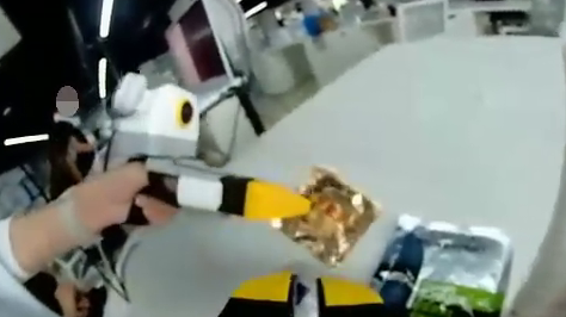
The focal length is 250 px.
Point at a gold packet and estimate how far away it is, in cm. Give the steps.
Pixel: (342, 215)
Opposite edges: (306, 246), (349, 186)
Span in the image = √((349 − 306)² + (246 − 186)²) = 74 px
True span ≈ 5.7 cm
Depth = focal length × true span ÷ span in the image = 250 × 5.7 ÷ 74 = 19.3 cm
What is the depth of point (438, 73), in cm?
53.0
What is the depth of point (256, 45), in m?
3.686
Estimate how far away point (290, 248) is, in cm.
26.5
